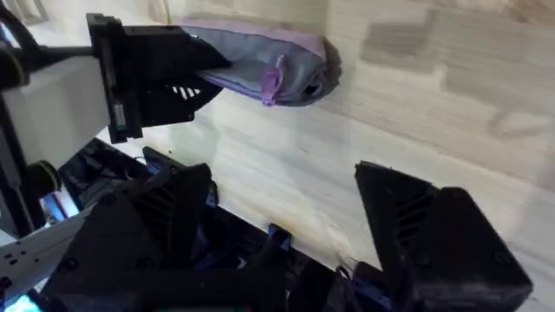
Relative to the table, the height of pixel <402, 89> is 0 mm.
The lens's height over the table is 312 mm.
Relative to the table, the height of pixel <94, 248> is 294 mm.
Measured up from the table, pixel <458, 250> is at 240 mm.
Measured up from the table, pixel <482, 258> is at 240 mm.
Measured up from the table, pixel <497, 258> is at 238 mm.
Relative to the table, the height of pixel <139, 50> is 152 mm.
